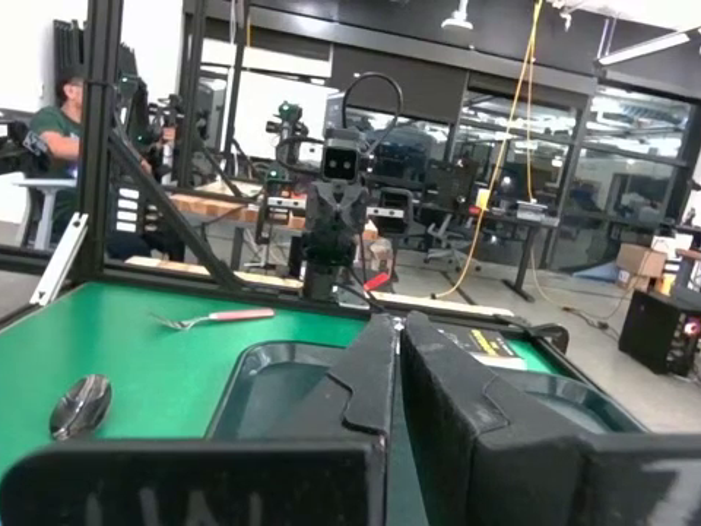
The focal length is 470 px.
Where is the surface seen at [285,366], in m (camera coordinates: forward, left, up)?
(0.573, 0.078, -0.123)

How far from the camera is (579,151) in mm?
4739

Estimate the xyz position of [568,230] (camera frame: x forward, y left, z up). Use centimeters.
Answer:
(492.7, -229.0, 34.5)

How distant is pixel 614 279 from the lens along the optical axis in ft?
16.454

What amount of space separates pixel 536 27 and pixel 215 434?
16.591 ft

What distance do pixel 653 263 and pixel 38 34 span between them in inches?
208.35

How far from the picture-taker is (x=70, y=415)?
0.392m

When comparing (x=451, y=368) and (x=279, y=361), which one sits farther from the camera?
(x=279, y=361)

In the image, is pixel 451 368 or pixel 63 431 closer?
pixel 451 368

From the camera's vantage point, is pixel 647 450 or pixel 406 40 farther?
pixel 406 40

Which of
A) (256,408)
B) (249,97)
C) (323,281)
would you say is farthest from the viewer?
(249,97)

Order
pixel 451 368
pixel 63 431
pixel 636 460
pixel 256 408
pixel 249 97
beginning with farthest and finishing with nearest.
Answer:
pixel 249 97 → pixel 256 408 → pixel 63 431 → pixel 451 368 → pixel 636 460

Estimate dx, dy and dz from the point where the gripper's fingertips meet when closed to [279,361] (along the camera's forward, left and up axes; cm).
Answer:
(46.9, 9.8, -10.1)

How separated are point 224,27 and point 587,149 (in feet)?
12.031

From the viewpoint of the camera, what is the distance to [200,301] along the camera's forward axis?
0.749 meters

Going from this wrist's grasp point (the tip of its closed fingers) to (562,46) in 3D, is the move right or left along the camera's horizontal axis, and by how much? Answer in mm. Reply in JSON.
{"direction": "right", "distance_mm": 2035}

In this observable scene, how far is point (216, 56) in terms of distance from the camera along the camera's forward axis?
4.117 metres

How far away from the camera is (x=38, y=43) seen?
3.389 metres

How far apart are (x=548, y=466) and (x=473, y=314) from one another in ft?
2.699

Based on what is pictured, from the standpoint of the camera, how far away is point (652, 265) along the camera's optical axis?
4.240 m

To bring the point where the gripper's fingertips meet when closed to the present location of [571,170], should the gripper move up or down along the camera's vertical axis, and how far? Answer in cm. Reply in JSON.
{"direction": "up", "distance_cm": 96.1}

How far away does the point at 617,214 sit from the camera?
489.5cm

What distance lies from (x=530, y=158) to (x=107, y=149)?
462.6cm

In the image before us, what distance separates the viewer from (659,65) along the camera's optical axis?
459.3 cm

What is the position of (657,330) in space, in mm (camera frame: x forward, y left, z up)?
(3359, -2216, -489)

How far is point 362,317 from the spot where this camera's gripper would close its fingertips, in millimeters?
665
